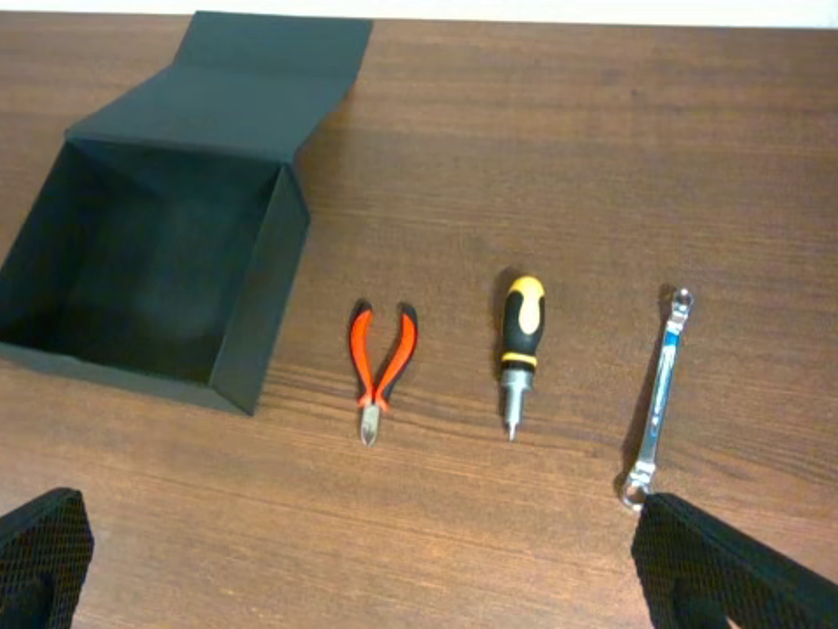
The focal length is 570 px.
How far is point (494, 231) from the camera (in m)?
0.478
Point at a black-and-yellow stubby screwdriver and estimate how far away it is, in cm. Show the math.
Location: (524, 317)
Opposite edges: (509, 432), (529, 276)
Apparent size = sqrt((529 - 509)**2 + (432 - 276)**2) = 157 px
Actual size ~ 11.6 cm
Distance from the camera = focal length * actual size / apparent size = 570 * 11.6 / 157 = 42.1 cm
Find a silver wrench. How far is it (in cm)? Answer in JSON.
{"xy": [636, 483], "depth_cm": 38.5}
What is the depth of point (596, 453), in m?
0.399
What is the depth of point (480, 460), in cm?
40.7
